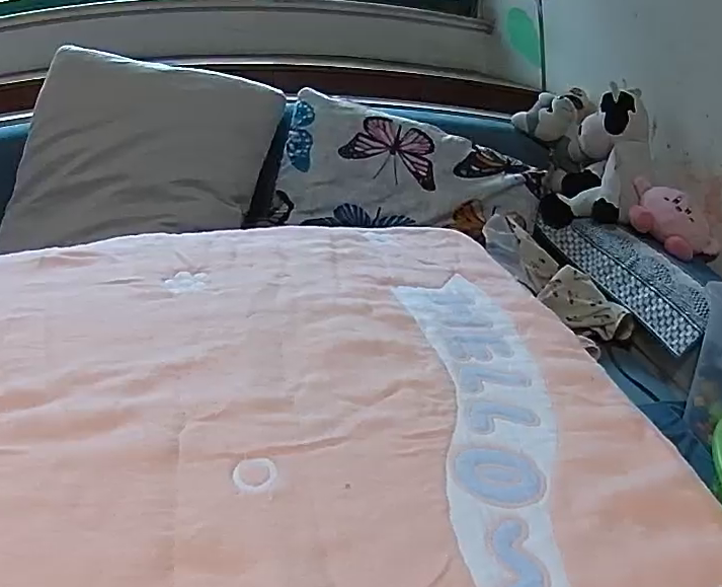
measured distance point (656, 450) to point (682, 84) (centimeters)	124
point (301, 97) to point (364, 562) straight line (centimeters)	121
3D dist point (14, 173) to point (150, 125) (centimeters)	32
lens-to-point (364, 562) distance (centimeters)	28
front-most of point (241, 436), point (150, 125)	point (241, 436)
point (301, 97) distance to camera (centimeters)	134
